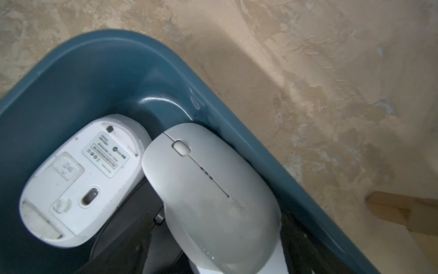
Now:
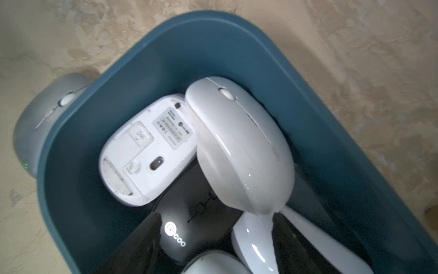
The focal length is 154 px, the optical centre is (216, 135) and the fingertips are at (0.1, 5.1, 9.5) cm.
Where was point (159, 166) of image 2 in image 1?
[93, 199]
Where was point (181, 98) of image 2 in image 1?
[114, 121]
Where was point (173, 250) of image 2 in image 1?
out of view
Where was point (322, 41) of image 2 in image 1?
[260, 47]
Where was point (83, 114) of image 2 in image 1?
out of view
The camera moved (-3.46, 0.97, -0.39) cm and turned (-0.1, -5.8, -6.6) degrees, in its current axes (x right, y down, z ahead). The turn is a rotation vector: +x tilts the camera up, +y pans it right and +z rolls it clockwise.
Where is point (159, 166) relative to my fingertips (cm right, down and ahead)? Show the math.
Match in image 1: (93, 199)
Lens distortion: small
With the camera's turn undone = (93, 199) rotated by (0.1, 5.8, 6.6) degrees = (111, 181)
Parallax in x = 111 − 159 = -48 px
Pixels from centre = 111 − 216 = -105 px
Depth = (focal length × move right − pixels from centre × move ahead) ÷ parallax = (154 × (-3.46) − (-105) × (-0.39)) ÷ (-48) = (-532.84 − 40.95) ÷ (-48) = -573.79 ÷ (-48) = 12.0 cm
Right of the camera ≈ -4.4 cm
Down from the camera ≈ 2.2 cm
From the fingertips = (right, down, depth) − fingertips = (-4.4, 2.2, 12.0) − (0.1, 5.1, 9.5) = (-4.5, -2.9, 2.5) cm
Between the fingers? no
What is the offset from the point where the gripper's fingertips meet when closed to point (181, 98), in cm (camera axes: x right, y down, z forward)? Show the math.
Match in image 1: (114, 121)
Lens distortion: small
With the camera's turn undone = (114, 121) rotated by (0.1, 5.8, 6.6) degrees = (137, 111)
Parallax in x = 137 − 181 = -44 px
Pixels from centre = 137 − 216 = -79 px
Depth = (focal length × move right − pixels from centre × move ahead) ÷ parallax = (154 × (-3.46) − (-79) × (-0.39)) ÷ (-44) = (-532.84 − 30.81) ÷ (-44) = -563.65 ÷ (-44) = 12.8 cm
Right of the camera ≈ -2.9 cm
Down from the camera ≈ -2.8 cm
From the fingertips = (right, down, depth) − fingertips = (-2.9, -2.8, 12.8) − (0.1, 5.1, 9.5) = (-3.0, -7.9, 3.3) cm
Between the fingers? no
